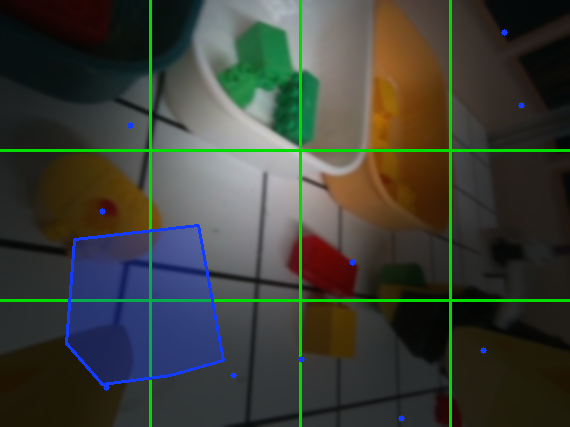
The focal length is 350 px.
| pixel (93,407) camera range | 7.8 centimetres |
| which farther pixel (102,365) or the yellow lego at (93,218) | The yellow lego at (93,218) |
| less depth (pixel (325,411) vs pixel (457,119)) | Pixel (325,411) |
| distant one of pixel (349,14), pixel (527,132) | Pixel (527,132) |
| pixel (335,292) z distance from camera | 30.9 centimetres |
